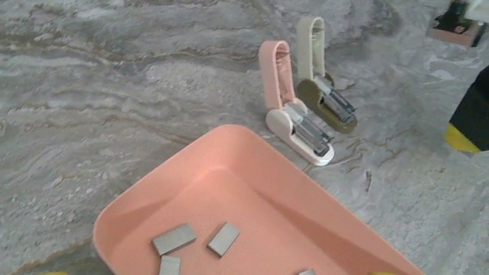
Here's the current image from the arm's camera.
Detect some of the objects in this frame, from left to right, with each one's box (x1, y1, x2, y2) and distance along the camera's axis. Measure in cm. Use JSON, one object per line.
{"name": "silver staple strip", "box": [152, 224, 196, 256], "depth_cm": 22.7}
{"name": "silver staple strip", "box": [208, 222, 240, 257], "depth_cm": 23.6}
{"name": "pink and white stapler", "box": [259, 40, 334, 166], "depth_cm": 28.9}

